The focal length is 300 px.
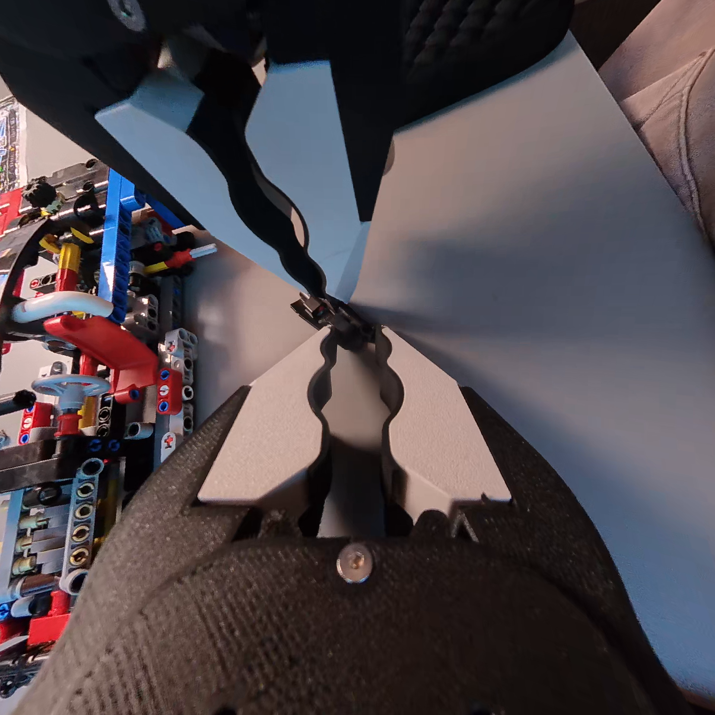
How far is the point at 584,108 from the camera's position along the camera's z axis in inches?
6.75

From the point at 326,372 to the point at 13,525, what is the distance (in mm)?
147

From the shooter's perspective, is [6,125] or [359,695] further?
[6,125]

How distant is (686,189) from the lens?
0.14 m

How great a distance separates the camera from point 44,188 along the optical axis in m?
0.15

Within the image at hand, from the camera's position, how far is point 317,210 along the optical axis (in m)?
0.09

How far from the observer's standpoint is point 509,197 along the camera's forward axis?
16.5 centimetres

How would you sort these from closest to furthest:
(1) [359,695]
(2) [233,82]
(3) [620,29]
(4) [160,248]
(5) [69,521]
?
(1) [359,695], (2) [233,82], (5) [69,521], (4) [160,248], (3) [620,29]

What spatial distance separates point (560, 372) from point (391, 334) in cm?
8.0

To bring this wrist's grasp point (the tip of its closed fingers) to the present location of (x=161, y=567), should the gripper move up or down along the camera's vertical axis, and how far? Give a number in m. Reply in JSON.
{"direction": "down", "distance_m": 0.051}

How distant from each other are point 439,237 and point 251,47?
0.414 feet

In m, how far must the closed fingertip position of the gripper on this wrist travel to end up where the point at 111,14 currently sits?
0.12

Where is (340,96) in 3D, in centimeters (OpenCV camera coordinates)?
(-0.4, -5.5, 6.3)

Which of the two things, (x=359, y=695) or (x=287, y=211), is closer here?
(x=359, y=695)

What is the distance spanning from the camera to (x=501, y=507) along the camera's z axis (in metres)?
0.06

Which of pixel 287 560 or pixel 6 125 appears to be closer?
pixel 287 560

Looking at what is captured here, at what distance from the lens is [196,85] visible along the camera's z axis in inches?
3.13

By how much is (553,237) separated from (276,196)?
13.8cm

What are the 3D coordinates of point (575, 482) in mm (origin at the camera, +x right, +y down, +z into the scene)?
(89, 51, 122)

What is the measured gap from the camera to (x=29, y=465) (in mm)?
112

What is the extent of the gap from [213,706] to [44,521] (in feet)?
0.49

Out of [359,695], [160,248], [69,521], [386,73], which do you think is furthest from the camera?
[160,248]

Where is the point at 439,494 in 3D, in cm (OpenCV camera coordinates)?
(1.8, 3.0, 6.5)

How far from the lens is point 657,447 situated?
0.394 feet

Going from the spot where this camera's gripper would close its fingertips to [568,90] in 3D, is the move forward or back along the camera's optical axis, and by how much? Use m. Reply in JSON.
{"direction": "forward", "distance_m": 0.024}

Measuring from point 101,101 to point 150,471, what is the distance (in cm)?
14.5

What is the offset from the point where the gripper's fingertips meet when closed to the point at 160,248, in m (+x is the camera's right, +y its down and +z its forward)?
(-0.109, -0.046, 0.013)
